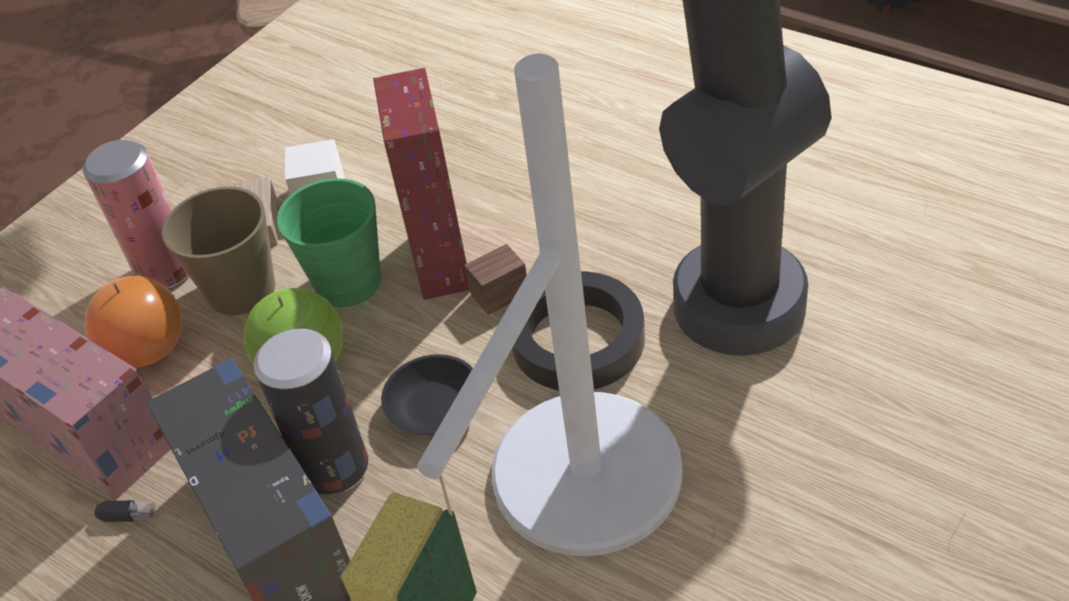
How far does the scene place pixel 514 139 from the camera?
3.783 ft

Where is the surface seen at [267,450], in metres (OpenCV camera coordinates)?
(-0.179, 0.100, 0.803)

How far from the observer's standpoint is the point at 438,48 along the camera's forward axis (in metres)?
1.270

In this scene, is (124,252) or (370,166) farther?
(370,166)

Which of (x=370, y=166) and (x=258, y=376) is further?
(x=370, y=166)

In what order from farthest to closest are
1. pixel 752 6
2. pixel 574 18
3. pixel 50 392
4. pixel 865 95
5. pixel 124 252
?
pixel 574 18, pixel 865 95, pixel 124 252, pixel 50 392, pixel 752 6

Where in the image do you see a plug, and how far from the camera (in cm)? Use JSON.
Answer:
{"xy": [124, 511], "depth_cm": 88.6}

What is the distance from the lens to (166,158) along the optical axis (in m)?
1.190

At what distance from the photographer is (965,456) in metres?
0.858

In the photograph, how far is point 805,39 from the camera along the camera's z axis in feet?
3.982

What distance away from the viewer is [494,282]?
0.980 meters

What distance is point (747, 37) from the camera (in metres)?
0.760

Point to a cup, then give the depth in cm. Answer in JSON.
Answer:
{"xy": [220, 231], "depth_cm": 104.2}

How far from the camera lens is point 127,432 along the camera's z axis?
891mm

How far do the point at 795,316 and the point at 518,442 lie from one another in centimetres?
23.7

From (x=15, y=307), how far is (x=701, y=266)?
0.534 metres

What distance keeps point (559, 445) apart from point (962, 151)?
0.478 metres

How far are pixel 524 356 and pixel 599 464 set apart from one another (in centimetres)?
11.7

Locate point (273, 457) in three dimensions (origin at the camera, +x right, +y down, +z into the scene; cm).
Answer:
(-17.4, 10.5, 79.8)
